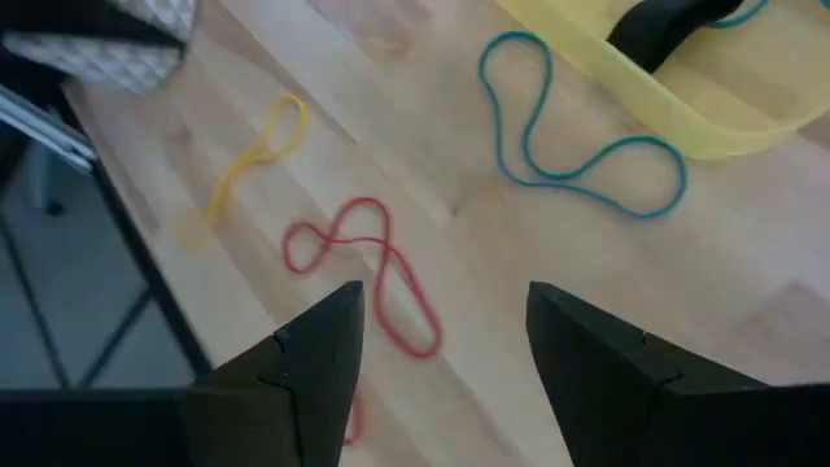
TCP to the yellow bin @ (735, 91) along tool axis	89 millimetres
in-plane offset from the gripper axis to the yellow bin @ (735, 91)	right by 125 millimetres, up by 50 millimetres
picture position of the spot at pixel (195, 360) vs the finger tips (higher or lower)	lower
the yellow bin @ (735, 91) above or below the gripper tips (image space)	above
